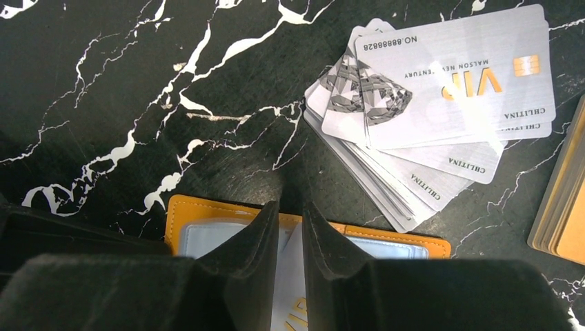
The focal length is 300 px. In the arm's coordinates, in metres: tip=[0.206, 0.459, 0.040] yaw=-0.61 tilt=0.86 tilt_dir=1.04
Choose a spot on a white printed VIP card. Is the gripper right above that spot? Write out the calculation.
White printed VIP card: pixel (452, 85)
Where the gripper would land: (292, 201)
Offset right in the picture ≈ 0.078 m
Offset up in the picture ≈ 0.058 m
Picture right, in the arm's axes = (cos(yaw), sin(yaw)) = (cos(-0.61), sin(-0.61)) = (0.820, -0.573)
Picture up, in the arm's axes = (-sin(yaw), cos(yaw)) = (0.573, 0.820)
Move = offset right × picture right + offset up × picture up = 0.078 × (0.820, -0.573) + 0.058 × (0.573, 0.820) = (0.097, 0.003) m
New position = tip + move = (0.206, 0.459) + (0.097, 0.003) = (0.303, 0.462) m
Distance to move = √(0.097² + 0.003²) = 0.097 m
Lined up (within 0.02 m)? 0.097 ≥ 0.02, so no
